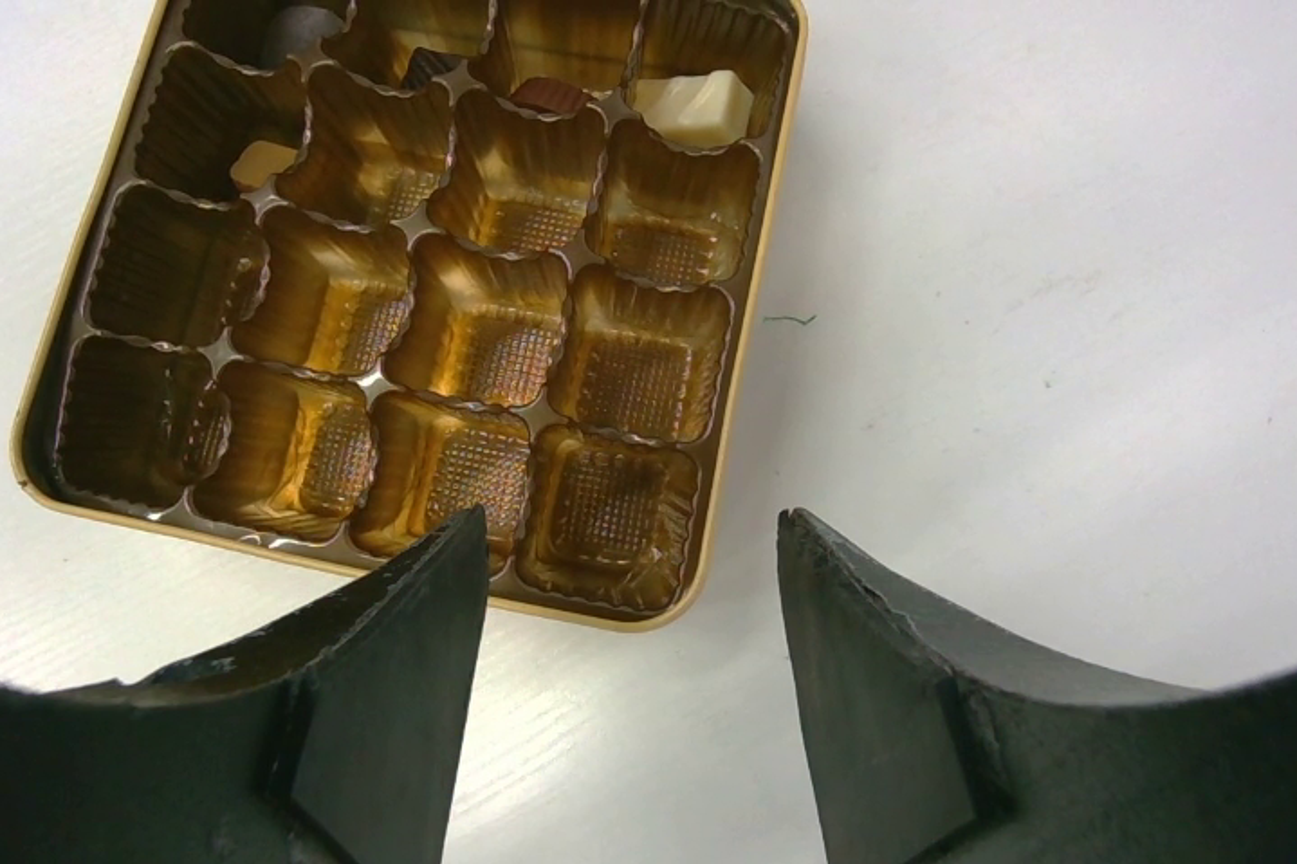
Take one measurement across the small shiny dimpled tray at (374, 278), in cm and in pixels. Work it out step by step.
Real size ≈ 17.7 cm
Edges: (96, 196), (746, 322)
Size in pixels = √((746 - 96)² + (322 - 196)²) = 662 px
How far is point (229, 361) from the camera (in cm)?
19.9
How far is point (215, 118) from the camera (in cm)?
23.1
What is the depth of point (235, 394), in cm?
20.6
